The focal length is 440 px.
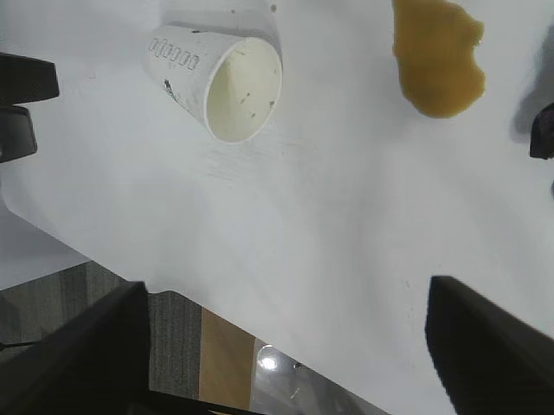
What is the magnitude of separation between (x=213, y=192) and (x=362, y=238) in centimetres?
16.1

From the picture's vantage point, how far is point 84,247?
0.575 meters

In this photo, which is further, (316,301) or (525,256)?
(316,301)

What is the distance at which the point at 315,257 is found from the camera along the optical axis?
39.1 cm

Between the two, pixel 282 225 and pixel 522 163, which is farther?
pixel 282 225

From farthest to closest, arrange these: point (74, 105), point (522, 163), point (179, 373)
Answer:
point (179, 373), point (74, 105), point (522, 163)

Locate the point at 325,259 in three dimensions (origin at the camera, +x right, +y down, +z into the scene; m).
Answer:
(0.040, 0.054, 0.386)

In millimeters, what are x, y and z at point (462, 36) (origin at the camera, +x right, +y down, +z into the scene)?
(122, -108, 299)

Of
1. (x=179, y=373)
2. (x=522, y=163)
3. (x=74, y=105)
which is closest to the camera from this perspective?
(x=522, y=163)

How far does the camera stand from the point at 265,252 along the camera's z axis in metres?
0.420

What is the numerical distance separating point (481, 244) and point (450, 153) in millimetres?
68

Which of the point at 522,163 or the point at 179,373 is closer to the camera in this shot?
the point at 522,163

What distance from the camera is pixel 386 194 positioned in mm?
349

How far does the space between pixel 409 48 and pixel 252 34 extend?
0.470ft

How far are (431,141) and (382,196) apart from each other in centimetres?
5.6

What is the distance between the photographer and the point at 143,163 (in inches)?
19.41

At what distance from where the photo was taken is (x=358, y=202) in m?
0.363

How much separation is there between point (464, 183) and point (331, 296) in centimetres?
14.7

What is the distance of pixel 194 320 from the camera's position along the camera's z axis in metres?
1.594

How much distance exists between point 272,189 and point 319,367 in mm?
167

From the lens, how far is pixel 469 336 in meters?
0.088

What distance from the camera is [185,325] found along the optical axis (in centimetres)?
162.8

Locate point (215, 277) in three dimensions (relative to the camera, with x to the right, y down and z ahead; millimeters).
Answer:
(-66, 82, 458)
